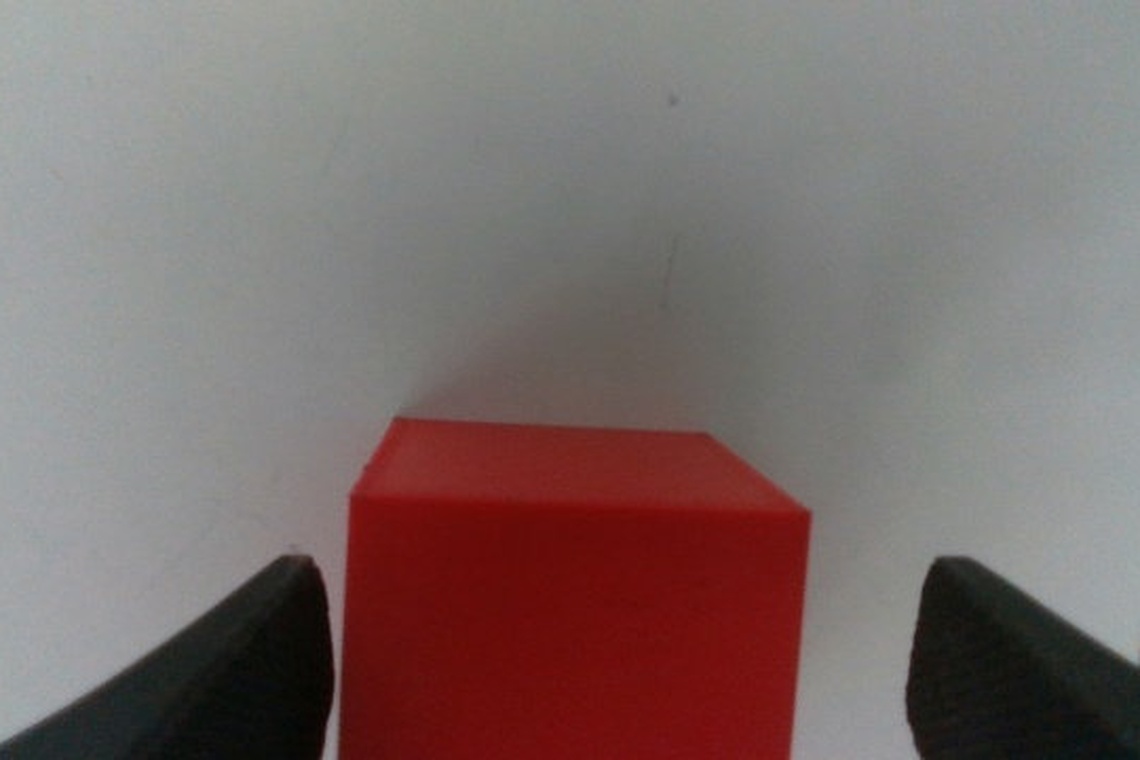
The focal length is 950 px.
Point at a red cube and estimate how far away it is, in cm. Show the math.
Location: (575, 592)
Endpoints: (348, 587), (803, 606)
Size in pixels = √((803 − 348)² + (606 − 587)²) = 455 px
Real size ≈ 5.0 cm
Distance from the camera = focal length × real size / size in pixels = 950 × 5.0 / 455 = 10.4 cm
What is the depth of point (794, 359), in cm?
15.3
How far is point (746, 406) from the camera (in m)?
0.153
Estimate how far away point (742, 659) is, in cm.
10.2
